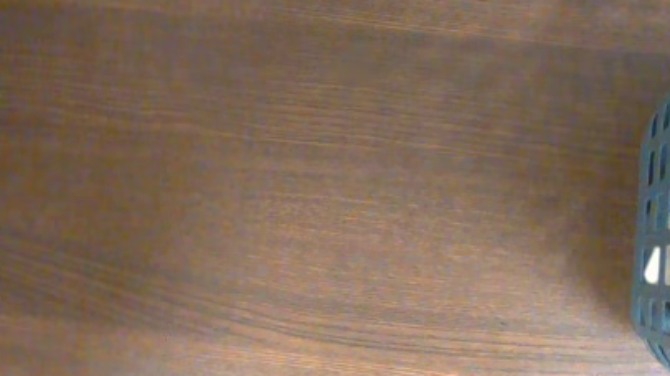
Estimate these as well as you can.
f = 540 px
closer one? point (479, 274) / point (80, 27) point (479, 274)
I want to know how far point (144, 91) is from point (385, 236). In m, please. Just the number. 0.247
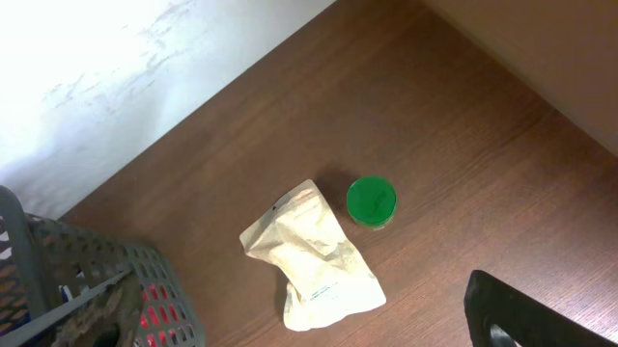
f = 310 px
closer one? point (350, 98) / point (397, 231) point (397, 231)
I want to know how far point (389, 224) is from point (350, 98). In m, please. Just the number. 0.228
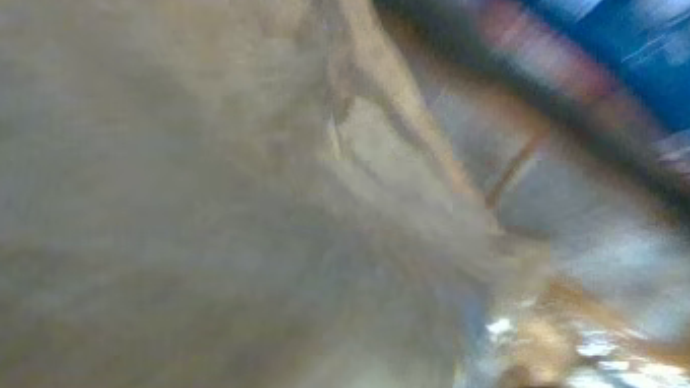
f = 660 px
closer one? point (648, 252) / point (555, 29) point (555, 29)
I want to know how far point (684, 116) is from point (546, 226). In m, please. Just the number. 0.065
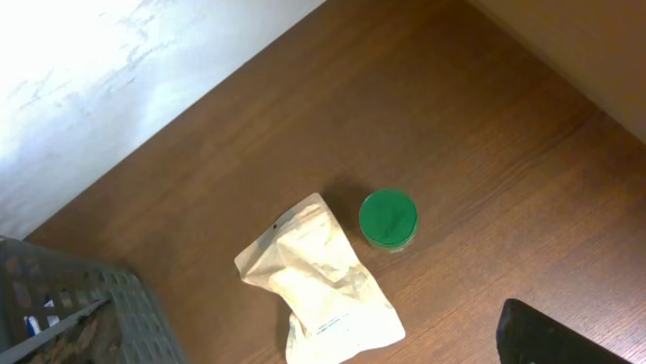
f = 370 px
closer one? point (555, 271) / point (32, 23) point (32, 23)
I want to know how far point (101, 236) is from point (32, 23). In m, please. Just the number. 0.332
